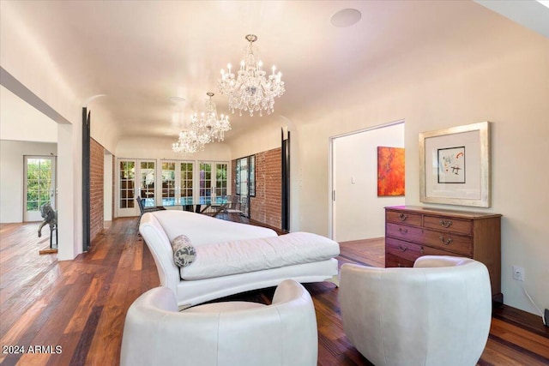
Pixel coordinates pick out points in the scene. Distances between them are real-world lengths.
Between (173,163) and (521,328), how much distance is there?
8.95m

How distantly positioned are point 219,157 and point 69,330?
786cm

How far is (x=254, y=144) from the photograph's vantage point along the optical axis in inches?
304

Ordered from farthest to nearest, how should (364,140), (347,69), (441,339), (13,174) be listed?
1. (13,174)
2. (364,140)
3. (347,69)
4. (441,339)

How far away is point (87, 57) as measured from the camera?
2.83 m

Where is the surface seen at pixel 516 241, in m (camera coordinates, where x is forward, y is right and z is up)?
(2.43, 2.18, -0.52)

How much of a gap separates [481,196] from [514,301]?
3.17 ft

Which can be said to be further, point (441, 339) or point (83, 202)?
point (83, 202)

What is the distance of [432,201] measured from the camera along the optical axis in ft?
10.1

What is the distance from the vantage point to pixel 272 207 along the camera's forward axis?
675 cm

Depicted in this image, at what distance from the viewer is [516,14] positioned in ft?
4.72

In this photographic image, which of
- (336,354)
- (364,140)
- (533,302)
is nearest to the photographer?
(336,354)

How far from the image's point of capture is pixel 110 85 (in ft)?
12.1

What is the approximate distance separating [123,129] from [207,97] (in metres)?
3.93

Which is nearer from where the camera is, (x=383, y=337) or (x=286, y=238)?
(x=383, y=337)

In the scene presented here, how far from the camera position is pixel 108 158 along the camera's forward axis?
7566 millimetres

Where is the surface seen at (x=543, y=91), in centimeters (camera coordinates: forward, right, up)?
(225, 224, 76)

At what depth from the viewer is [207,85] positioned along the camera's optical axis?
3703 millimetres

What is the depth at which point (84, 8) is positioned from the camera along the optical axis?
1999 mm

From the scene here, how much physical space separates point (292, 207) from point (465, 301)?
4.47m

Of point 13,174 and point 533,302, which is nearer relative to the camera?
point 533,302

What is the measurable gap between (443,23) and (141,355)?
9.33 ft

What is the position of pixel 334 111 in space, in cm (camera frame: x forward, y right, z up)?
(454, 101, 121)
